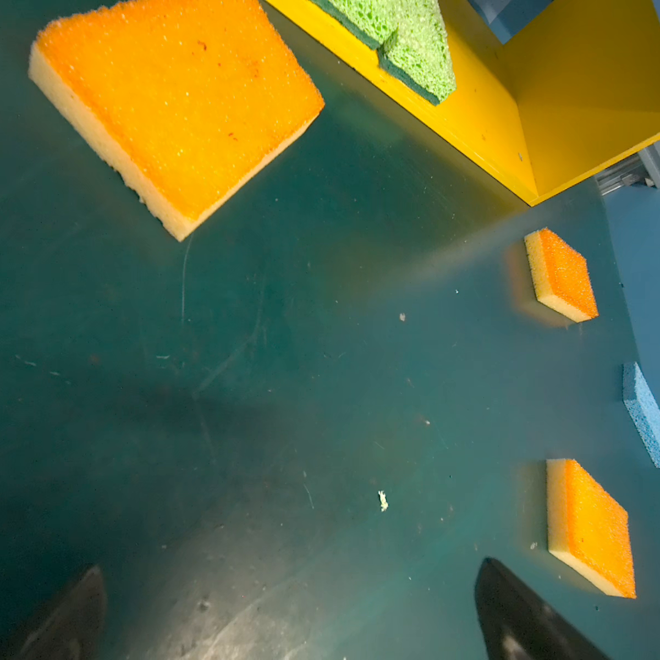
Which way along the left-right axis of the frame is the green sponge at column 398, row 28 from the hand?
right
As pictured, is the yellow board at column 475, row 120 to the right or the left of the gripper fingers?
right
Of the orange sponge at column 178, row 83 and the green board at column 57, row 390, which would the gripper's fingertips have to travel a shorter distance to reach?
green board
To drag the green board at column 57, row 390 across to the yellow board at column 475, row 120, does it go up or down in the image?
up
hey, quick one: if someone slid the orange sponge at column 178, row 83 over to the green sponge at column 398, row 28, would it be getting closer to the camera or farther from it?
farther
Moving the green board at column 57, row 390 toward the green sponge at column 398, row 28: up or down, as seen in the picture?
up
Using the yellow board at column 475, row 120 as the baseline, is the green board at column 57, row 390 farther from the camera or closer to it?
closer
